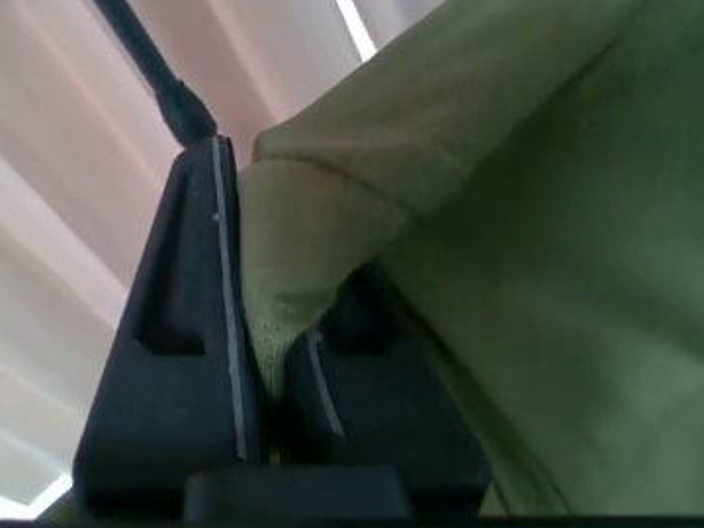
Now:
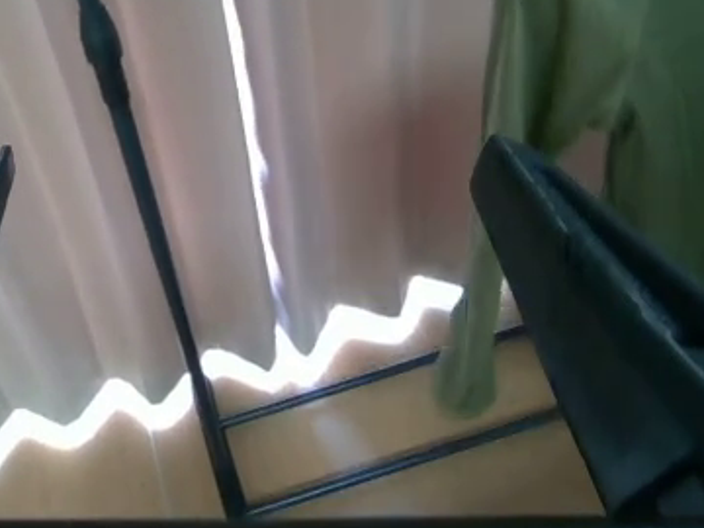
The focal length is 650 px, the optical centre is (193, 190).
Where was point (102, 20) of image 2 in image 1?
[172, 95]
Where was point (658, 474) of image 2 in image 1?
on the gripper
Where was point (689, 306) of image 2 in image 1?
on the gripper
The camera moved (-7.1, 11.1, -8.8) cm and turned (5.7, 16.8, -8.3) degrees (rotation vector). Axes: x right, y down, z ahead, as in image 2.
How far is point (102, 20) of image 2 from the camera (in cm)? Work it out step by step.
Match in image 1: (172, 95)
Lens distortion: small
Without the rotation = (172, 95) rotated by (-5.7, -16.8, 8.3) degrees = (-14, 141)
Disparity in y = 141 - 20 = 121 px
Pixels from centre = 141 - 190 = -49 px
Depth = (focal length · move down - pixels from centre · move ahead) / disparity = (650 · 11.1 - (-49) · (-8.8)) / 121 = (7215 - 431.2) / 121 = 6783.8 / 121 = 56.1 cm
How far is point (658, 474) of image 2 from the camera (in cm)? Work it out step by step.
Match in image 1: it moves with the camera, so can't triangulate
Depth ≈ 9.9 cm
